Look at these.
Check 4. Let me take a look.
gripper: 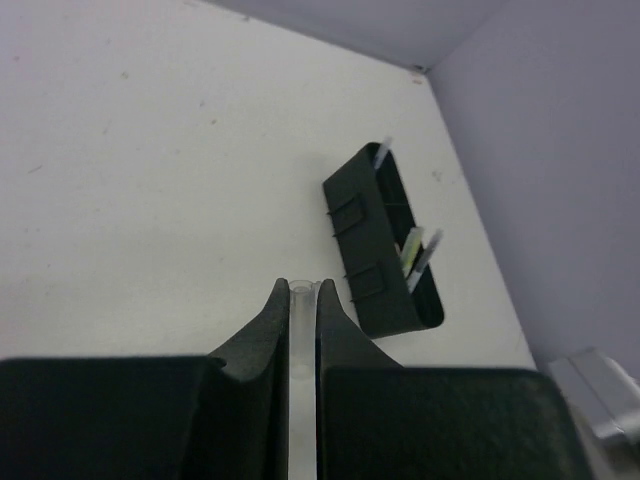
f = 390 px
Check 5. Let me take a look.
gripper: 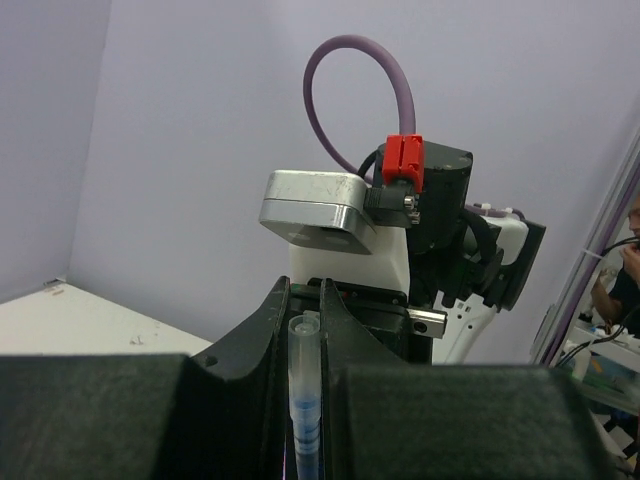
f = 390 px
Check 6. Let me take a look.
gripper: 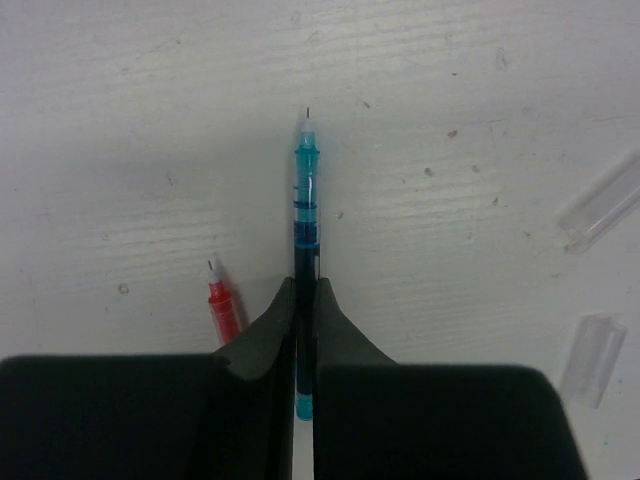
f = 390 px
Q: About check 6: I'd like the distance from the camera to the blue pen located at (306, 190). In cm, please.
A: It's 13.5 cm away.
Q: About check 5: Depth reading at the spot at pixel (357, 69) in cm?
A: Somewhere near 72.6 cm.
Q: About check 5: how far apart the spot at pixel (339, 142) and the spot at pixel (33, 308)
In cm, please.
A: About 65.3 cm.
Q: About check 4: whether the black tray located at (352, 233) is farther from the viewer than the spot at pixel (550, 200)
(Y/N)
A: N
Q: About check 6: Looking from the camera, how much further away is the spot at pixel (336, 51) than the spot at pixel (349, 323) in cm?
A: Around 2.8 cm deeper.
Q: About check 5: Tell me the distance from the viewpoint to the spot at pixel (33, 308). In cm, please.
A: Roughly 71.6 cm.
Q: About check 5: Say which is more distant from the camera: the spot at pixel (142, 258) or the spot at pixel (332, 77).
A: That would be the spot at pixel (142, 258).
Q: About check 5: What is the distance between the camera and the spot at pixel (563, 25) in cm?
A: 64.3 cm or so.
